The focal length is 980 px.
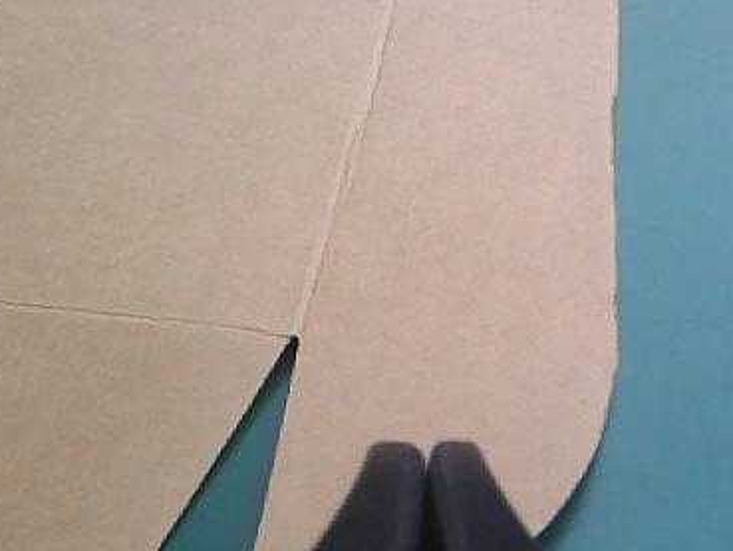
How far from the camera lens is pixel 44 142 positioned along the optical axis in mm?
366

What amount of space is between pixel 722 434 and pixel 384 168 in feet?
0.48

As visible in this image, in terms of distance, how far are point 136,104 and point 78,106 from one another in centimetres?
2.1

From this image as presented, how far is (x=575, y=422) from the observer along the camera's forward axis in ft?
0.94

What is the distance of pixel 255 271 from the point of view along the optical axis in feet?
1.07

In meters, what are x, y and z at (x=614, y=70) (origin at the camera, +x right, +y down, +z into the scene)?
(0.097, -0.080, 0.380)

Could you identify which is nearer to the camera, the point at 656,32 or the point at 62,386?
the point at 62,386

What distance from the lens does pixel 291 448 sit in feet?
0.94

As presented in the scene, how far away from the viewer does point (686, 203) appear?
0.34 metres

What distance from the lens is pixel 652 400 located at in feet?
0.95

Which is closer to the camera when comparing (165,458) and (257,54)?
(165,458)

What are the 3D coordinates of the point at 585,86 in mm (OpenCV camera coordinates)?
(85, -73, 376)

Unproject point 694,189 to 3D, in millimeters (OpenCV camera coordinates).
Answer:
(115, -30, 341)

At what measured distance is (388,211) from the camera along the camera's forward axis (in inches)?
13.39

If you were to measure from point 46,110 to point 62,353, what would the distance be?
112mm

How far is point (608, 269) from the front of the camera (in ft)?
1.05

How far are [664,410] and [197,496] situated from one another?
13.7 centimetres

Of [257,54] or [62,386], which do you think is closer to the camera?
[62,386]

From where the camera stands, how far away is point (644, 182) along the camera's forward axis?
344mm

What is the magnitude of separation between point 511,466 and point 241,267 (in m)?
0.11

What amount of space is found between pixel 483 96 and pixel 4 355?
19.3 cm
